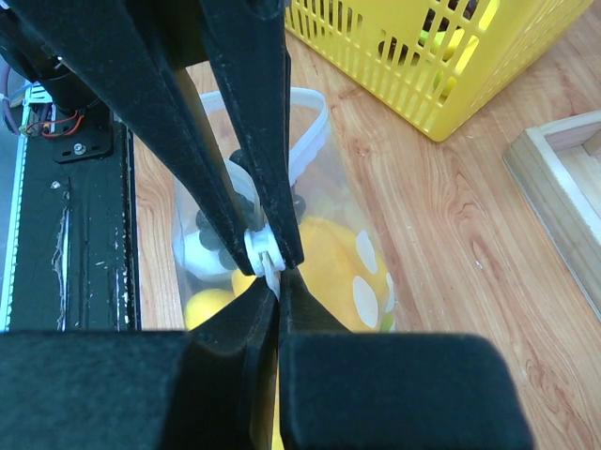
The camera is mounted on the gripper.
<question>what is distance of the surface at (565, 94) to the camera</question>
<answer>It's 0.470 metres away.</answer>
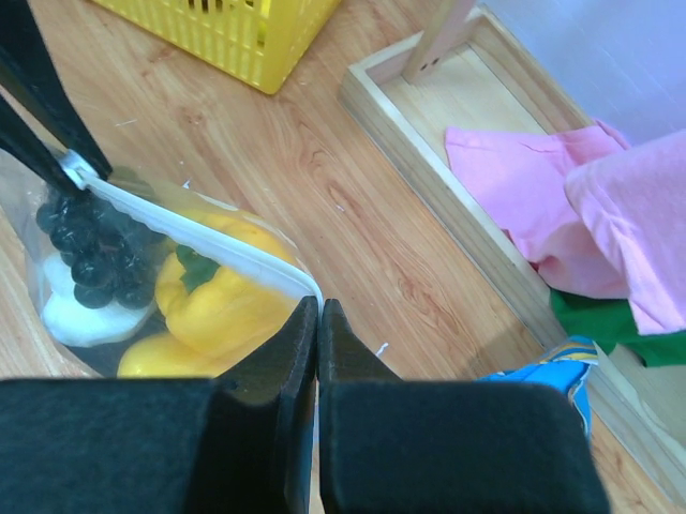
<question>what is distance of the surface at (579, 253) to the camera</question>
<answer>It's 0.330 metres away.</answer>
